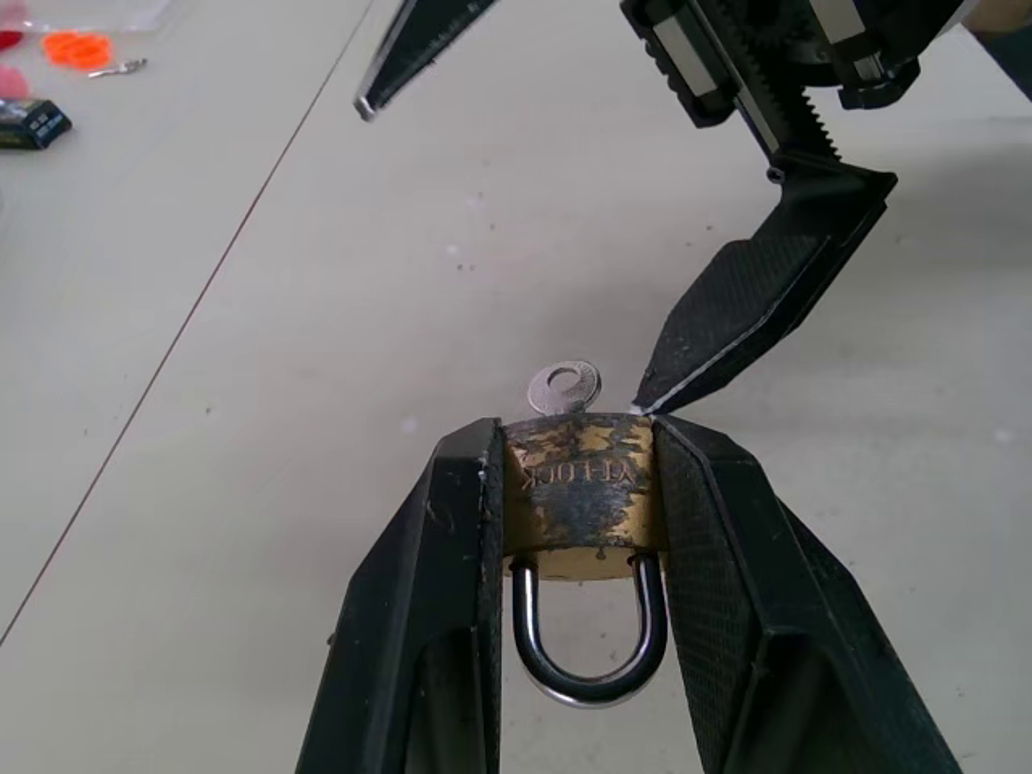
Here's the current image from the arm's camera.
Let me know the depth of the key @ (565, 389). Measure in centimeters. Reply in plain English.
The key @ (565, 389) appears at a camera distance of 10.7 centimeters.
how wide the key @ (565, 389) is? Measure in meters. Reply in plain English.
Measured across, the key @ (565, 389) comes to 0.013 meters.
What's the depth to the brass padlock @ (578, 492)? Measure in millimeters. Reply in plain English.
In this image, the depth of the brass padlock @ (578, 492) is roughly 90 millimeters.
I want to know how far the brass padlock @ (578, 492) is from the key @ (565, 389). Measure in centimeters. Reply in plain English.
In the real scene, the brass padlock @ (578, 492) and the key @ (565, 389) are separated by 2.3 centimeters, point to point.
